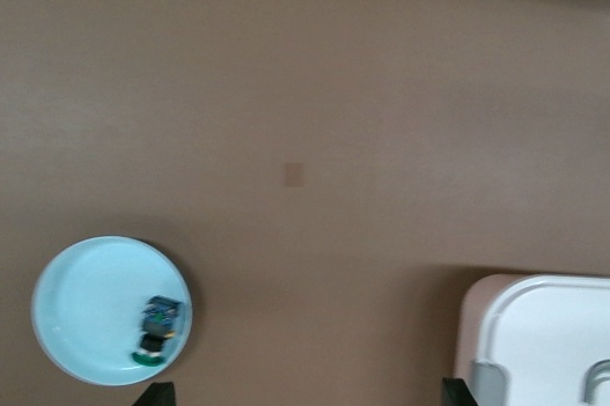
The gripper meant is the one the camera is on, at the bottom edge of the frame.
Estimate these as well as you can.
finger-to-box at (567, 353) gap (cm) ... 35.2
